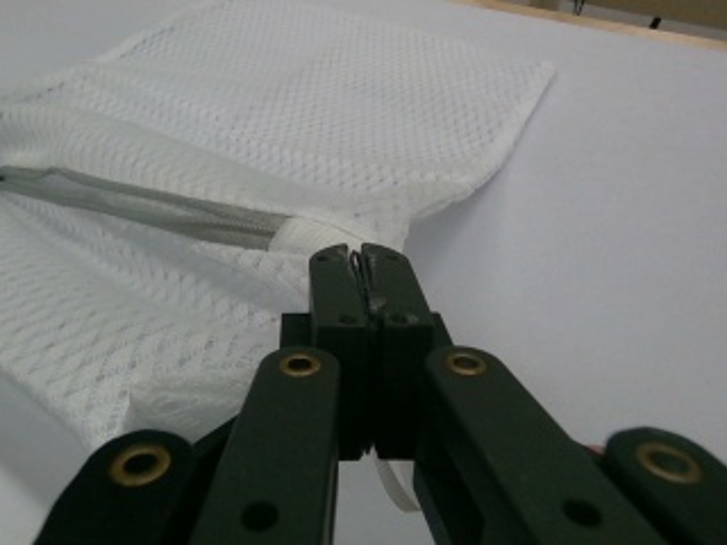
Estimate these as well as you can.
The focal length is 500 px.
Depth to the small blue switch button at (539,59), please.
This image doesn't seem to have a small blue switch button in it.
Camera distance of the bag at (323,103)?
30.6 centimeters
